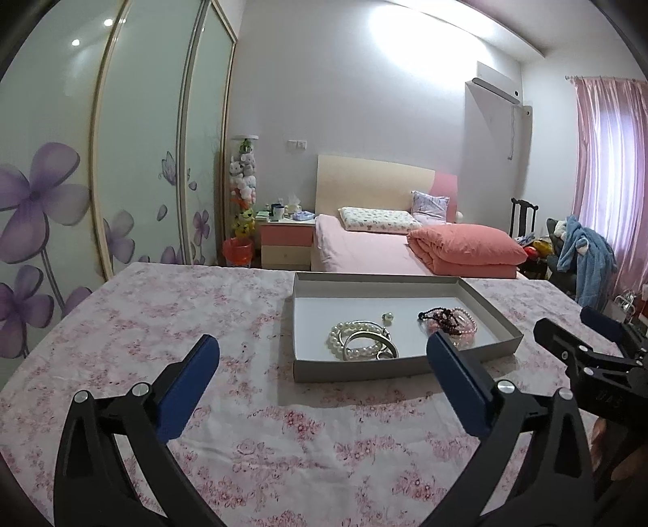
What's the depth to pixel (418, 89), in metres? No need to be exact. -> Around 1.95 m.
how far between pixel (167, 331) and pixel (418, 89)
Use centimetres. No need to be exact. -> It's about 275 cm.
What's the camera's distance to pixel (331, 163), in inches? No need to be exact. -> About 84 in from the camera.
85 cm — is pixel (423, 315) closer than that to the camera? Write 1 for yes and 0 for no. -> 1
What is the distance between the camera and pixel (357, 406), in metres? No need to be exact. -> 0.22 m or so.
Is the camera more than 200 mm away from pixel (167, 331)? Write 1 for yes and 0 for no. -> 1
